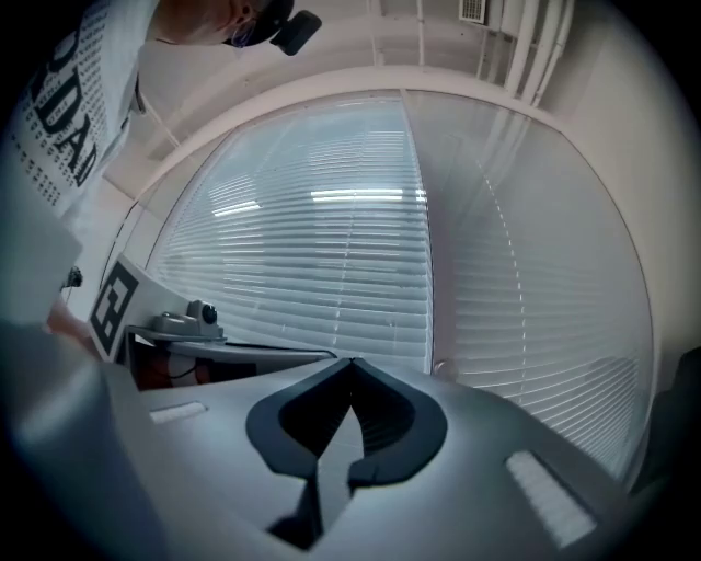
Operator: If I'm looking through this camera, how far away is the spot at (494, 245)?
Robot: about 9.4 in
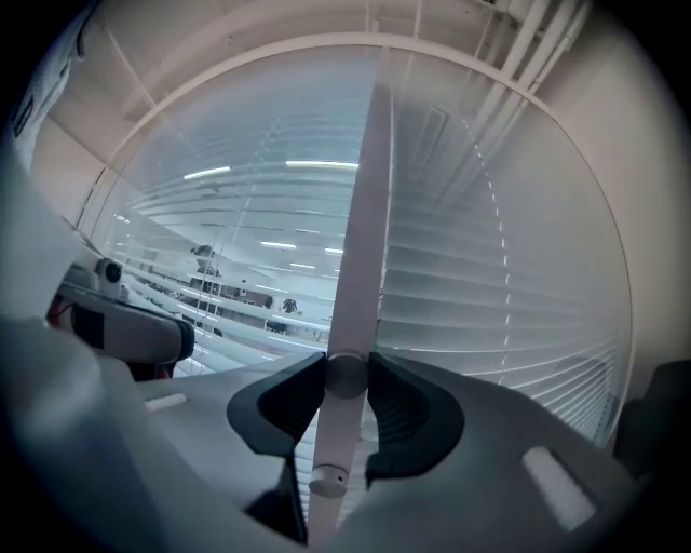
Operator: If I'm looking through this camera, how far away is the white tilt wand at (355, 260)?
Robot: about 4.5 in
